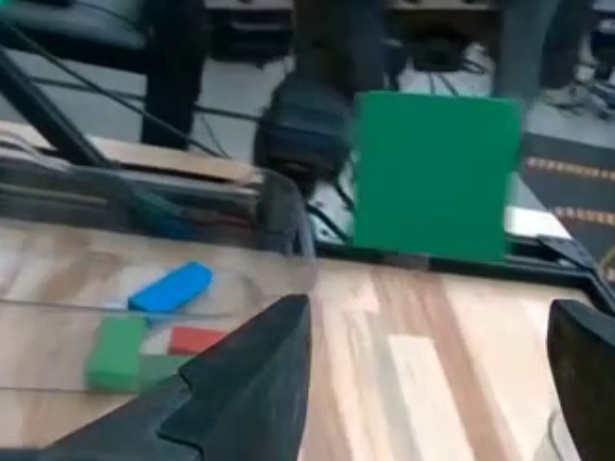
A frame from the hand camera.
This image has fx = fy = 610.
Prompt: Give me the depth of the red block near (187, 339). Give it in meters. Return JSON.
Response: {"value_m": 0.463}

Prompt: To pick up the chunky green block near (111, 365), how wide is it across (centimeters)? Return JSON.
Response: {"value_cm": 3.3}

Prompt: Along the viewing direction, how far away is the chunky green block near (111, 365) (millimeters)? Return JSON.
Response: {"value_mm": 417}

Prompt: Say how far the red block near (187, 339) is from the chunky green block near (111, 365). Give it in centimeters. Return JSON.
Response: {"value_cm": 6.0}

